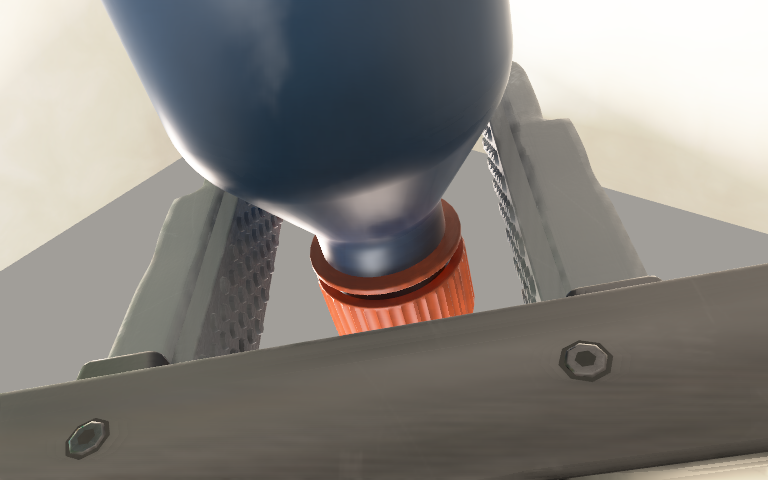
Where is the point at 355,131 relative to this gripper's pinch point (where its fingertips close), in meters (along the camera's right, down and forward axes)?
(-0.002, 0.012, -0.066)

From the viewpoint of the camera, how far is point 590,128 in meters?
2.245

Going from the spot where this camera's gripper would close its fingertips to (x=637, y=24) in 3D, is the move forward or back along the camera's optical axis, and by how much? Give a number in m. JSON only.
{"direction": "forward", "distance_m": 1.746}

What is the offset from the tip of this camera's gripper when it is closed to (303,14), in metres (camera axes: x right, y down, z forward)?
(-0.007, 0.000, -0.076)

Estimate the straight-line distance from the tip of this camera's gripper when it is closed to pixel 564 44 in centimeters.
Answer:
214.3

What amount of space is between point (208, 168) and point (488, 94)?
43 mm

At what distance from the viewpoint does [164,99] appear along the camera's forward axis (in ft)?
0.295

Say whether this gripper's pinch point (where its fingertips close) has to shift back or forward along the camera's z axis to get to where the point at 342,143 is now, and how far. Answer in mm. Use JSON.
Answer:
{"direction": "back", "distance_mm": 65}

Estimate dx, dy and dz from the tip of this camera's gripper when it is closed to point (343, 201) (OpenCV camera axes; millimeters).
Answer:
(-4, 20, -55)

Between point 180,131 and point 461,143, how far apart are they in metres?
0.041

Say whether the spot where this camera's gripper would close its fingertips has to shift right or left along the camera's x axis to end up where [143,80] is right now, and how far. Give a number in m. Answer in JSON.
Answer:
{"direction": "left", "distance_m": 0.033}

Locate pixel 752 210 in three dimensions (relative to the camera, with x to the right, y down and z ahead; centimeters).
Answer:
(114.3, -9.2, 199.4)

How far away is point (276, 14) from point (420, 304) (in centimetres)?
6.7

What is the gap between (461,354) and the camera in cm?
6.3

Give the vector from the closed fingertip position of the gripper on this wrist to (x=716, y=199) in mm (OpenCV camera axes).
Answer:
(1068, -104, 1910)

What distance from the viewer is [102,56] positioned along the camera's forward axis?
2890 mm

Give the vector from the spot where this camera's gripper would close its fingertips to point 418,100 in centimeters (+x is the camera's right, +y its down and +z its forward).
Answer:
(0.7, 0.8, -6.6)

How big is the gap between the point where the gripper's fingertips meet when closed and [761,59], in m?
1.912

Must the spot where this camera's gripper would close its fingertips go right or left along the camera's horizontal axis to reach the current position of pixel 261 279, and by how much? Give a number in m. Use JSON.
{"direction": "left", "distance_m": 0.022}

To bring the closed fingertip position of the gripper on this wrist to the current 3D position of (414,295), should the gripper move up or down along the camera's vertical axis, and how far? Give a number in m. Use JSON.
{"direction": "down", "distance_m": 0.037}
